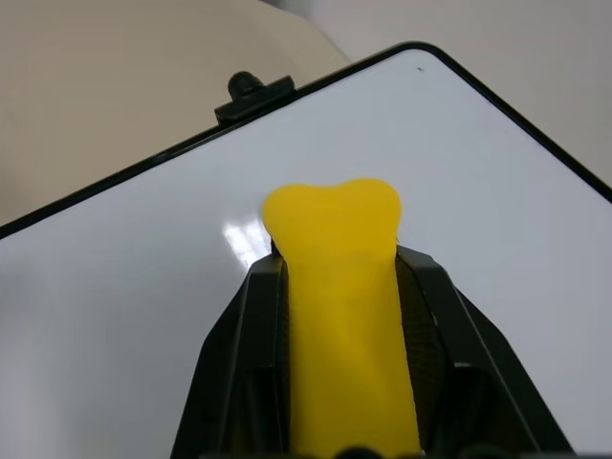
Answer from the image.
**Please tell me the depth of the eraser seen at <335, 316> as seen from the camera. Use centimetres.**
Approx. 8.8 centimetres.

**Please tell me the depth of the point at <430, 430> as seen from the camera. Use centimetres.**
Approx. 6.8 centimetres.

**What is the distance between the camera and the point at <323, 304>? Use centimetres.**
Approx. 8.9 centimetres.

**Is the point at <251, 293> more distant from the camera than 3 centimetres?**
Yep.

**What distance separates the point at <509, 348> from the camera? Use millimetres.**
Approx. 65 millimetres.

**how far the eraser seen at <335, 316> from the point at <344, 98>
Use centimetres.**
Approx. 9.4 centimetres.

